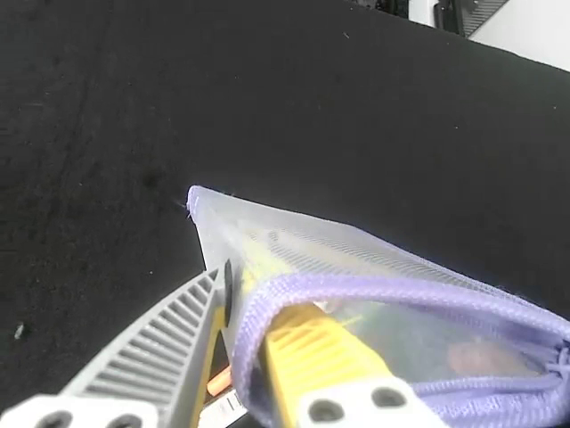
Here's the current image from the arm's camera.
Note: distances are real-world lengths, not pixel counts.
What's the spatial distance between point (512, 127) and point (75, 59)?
The Euclidean distance from point (512, 127) to point (75, 59) measures 39.5 centimeters.
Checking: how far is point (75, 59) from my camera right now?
Seen from the camera, point (75, 59) lies at a depth of 31.1 centimeters.
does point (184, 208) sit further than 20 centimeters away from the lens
Yes.
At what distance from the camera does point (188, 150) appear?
Judging by eye, point (188, 150) is 31.2 centimeters from the camera.
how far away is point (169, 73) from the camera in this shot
Looking through the camera, point (169, 73) is about 32.7 centimeters away.
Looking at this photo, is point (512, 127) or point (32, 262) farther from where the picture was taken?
Measured from the camera, the farther of point (512, 127) and point (32, 262) is point (512, 127).
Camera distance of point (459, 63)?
The estimated depth of point (459, 63) from the camera is 40.3 centimeters.
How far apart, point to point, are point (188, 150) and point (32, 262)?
In the real scene, point (188, 150) and point (32, 262) are separated by 13.0 centimeters, point to point.
